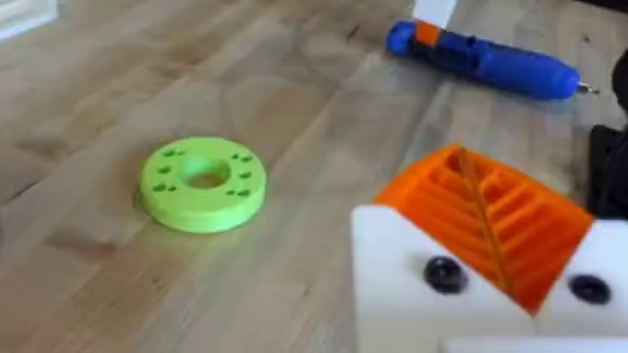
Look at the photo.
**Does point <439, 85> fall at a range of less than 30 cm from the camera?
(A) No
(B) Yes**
(A)

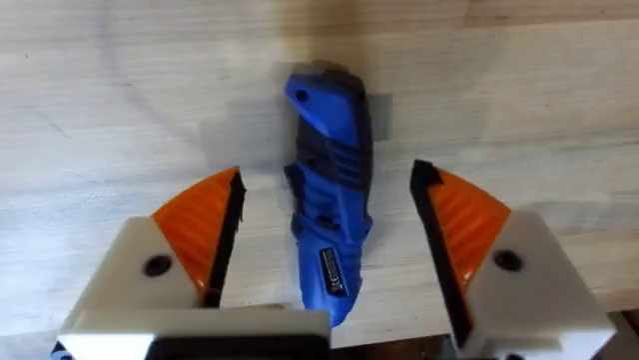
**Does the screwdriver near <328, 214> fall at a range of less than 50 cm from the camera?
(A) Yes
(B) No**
(A)

